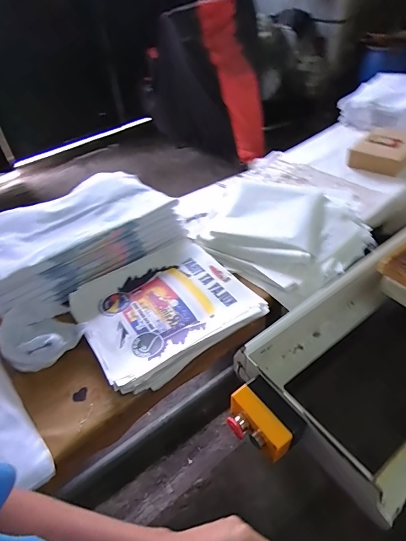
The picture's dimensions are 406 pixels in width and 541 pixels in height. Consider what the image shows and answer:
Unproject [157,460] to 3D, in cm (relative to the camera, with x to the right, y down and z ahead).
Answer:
(-17.5, 74.0, 136.0)

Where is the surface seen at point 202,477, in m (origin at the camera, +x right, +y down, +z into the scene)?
(-0.001, 0.738, 1.246)

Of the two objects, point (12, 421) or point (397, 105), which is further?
point (397, 105)

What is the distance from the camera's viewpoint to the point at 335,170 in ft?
4.89

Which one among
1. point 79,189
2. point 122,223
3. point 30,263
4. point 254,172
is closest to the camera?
point 30,263

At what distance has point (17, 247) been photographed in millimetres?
962

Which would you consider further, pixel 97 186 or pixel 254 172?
pixel 254 172

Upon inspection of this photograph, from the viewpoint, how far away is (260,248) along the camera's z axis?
1015 mm

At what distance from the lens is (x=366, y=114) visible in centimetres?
175.7

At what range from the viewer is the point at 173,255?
1.01 meters

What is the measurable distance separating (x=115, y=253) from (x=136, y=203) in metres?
0.17

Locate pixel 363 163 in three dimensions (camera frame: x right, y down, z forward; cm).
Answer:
(66.0, -44.1, 144.2)

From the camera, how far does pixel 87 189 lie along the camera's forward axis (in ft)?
3.80

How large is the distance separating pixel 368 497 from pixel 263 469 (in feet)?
2.60

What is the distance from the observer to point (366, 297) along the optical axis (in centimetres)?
82.5

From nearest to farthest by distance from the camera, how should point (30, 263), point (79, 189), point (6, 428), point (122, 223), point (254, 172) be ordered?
point (6, 428) → point (30, 263) → point (122, 223) → point (79, 189) → point (254, 172)

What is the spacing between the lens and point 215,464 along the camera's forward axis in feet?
4.20

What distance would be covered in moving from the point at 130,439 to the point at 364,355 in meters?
1.01

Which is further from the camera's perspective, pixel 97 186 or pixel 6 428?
pixel 97 186

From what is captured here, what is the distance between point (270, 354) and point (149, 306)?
1.088 feet

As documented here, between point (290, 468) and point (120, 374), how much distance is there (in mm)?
792

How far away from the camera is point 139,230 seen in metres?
1.04

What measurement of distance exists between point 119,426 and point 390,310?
1.16 meters
